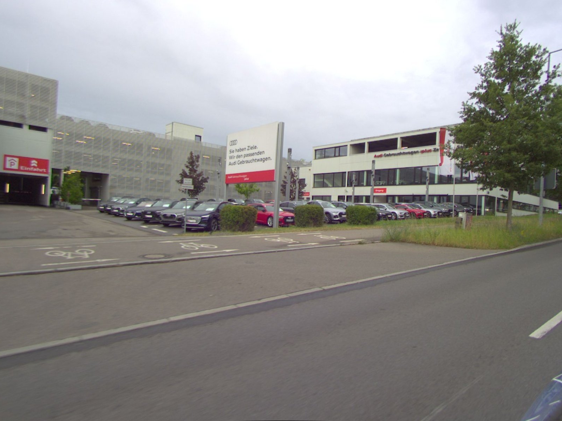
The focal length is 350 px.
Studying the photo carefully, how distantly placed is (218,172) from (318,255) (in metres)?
30.5

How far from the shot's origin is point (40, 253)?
26.9ft

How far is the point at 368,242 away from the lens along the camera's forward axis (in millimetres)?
12666

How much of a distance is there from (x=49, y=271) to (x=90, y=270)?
0.69 metres

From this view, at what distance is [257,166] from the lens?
22367 mm

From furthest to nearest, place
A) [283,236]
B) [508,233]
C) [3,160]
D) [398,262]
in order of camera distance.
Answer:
1. [3,160]
2. [508,233]
3. [283,236]
4. [398,262]

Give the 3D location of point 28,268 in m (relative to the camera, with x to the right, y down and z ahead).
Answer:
(-4.77, 1.06, 6.64)

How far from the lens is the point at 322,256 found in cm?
973

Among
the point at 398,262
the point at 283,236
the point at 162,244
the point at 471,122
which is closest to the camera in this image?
the point at 398,262

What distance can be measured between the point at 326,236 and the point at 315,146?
53410 millimetres

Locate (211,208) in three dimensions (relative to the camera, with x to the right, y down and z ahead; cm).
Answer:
(-394, -12, 1996)

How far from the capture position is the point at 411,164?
170 ft

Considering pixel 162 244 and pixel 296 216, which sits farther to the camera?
pixel 296 216

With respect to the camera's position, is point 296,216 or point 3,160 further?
point 3,160

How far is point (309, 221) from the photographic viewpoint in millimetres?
18154

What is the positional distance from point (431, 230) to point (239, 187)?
136ft

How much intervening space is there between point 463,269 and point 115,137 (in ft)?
186

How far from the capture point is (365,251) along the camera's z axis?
10900mm

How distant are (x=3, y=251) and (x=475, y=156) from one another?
18816 millimetres

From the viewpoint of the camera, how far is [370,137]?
56.2 m

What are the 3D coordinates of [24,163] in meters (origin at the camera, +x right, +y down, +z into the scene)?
(-34.99, -6.15, 47.81)

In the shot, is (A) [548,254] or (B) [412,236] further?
(B) [412,236]

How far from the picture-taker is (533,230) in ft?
58.7
